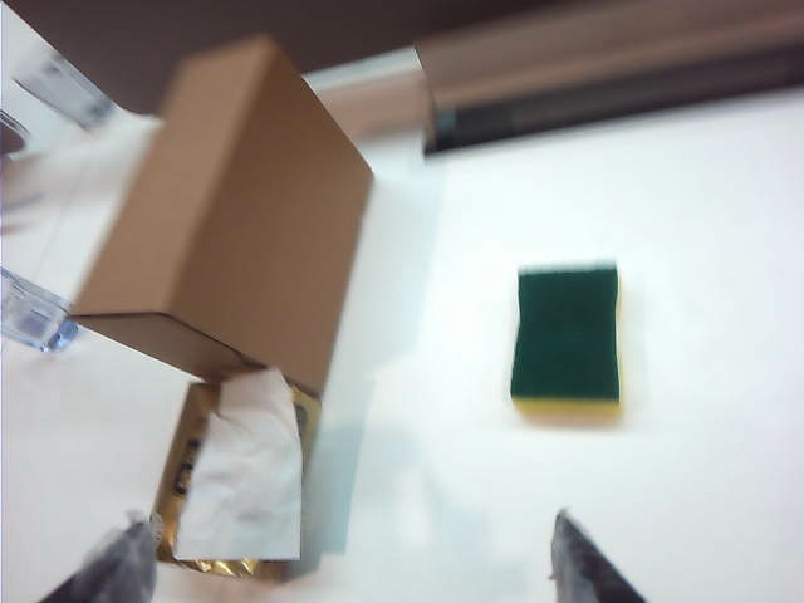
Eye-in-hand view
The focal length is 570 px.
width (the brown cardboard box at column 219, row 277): 18.3cm
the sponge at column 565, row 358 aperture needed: 6.4cm
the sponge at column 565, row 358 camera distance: 38.2cm
